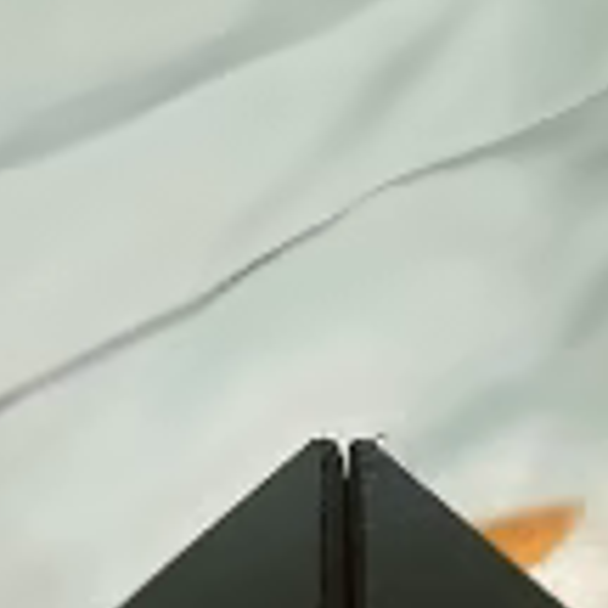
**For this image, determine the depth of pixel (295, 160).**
0.258m

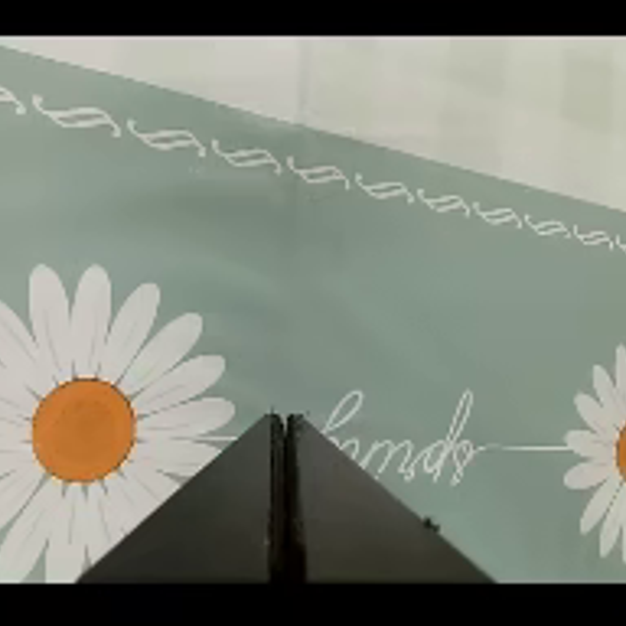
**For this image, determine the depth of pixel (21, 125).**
0.275m

